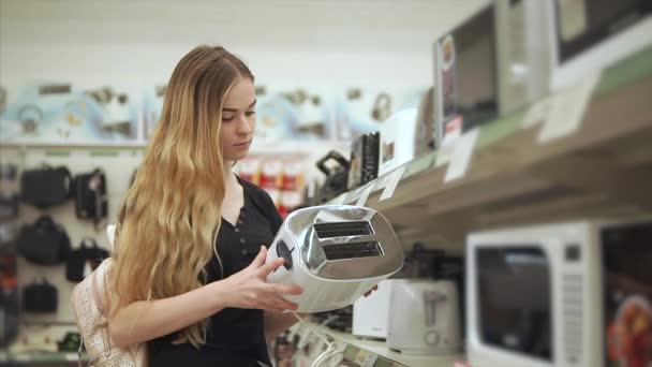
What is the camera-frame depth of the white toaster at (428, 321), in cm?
138.9
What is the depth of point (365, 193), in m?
1.472
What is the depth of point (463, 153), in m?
0.789
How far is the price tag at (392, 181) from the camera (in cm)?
118.6
